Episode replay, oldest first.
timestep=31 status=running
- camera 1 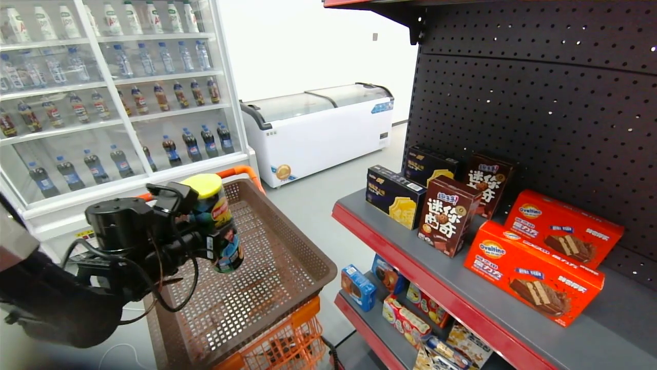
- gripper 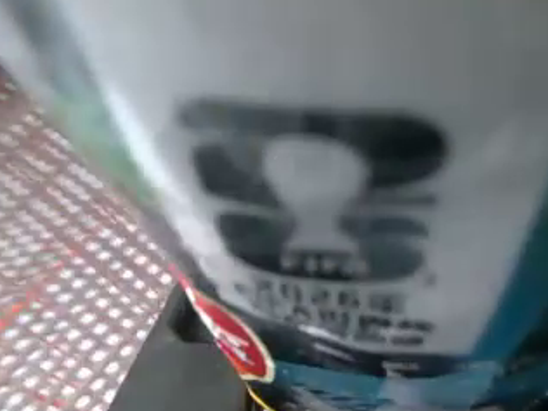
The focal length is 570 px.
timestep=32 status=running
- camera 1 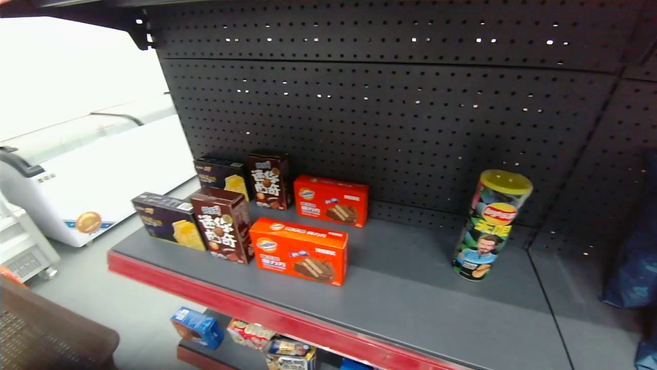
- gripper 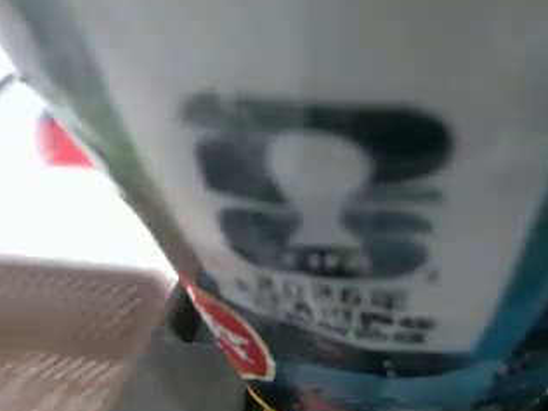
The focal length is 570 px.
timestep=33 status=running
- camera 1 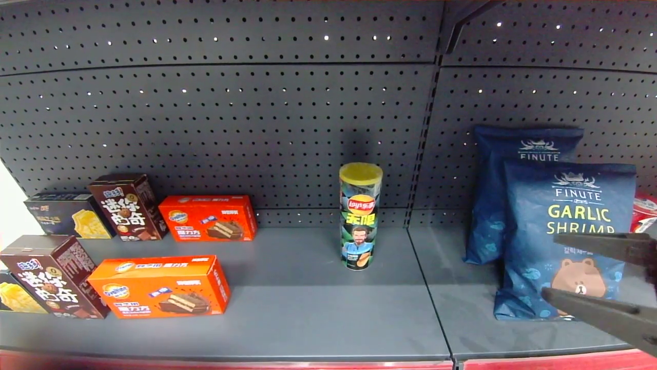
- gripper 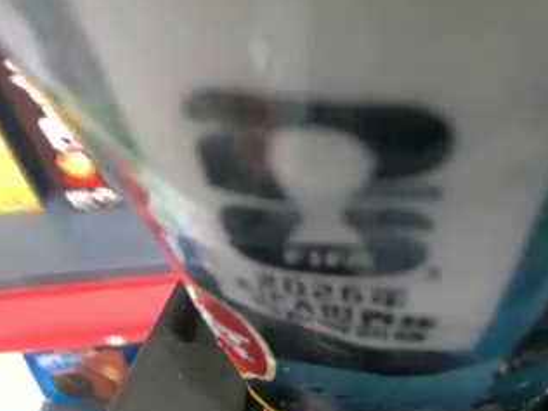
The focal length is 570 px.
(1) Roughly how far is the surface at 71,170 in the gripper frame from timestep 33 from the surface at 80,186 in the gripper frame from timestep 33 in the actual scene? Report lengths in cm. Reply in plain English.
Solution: It's about 1.2 centimeters.
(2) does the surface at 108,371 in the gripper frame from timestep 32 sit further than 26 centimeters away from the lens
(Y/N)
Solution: Y
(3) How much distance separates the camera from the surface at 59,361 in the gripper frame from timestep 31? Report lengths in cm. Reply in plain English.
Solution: The depth is 32.5 centimeters.
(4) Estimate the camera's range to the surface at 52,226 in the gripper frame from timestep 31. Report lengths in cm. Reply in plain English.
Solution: About 36.9 centimeters from the camera.
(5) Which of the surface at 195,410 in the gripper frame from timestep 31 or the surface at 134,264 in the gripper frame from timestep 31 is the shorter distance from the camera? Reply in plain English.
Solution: I'd say the surface at 195,410 in the gripper frame from timestep 31.
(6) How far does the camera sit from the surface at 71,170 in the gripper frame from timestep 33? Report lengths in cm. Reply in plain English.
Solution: The depth is 36.7 centimeters.
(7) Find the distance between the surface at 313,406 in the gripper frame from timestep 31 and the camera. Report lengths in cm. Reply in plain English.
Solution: Around 7.5 centimeters.
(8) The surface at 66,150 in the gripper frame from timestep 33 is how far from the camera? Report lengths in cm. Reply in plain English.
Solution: 35.9 centimeters.
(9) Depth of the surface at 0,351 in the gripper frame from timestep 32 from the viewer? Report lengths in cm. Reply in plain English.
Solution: The camera is 45.9 centimeters from the surface at 0,351 in the gripper frame from timestep 32.
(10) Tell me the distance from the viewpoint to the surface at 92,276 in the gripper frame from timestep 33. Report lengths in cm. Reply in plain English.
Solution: The surface at 92,276 in the gripper frame from timestep 33 sits about 34.8 centimeters away.
